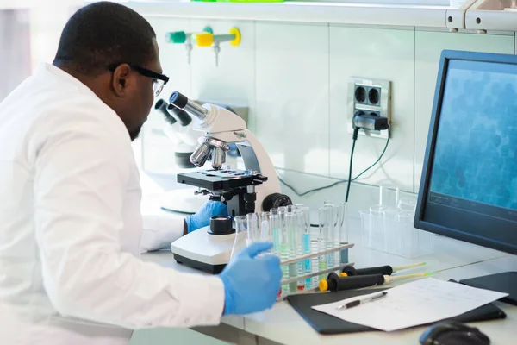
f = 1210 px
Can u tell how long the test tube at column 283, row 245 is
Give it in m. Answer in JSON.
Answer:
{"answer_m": 0.14}
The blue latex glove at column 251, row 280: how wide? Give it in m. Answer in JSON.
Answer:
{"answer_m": 0.09}
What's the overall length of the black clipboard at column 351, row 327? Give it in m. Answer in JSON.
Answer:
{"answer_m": 0.33}
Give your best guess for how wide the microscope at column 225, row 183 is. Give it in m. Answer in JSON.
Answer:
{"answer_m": 0.18}
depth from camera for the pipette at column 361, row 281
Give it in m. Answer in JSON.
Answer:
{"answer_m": 2.03}
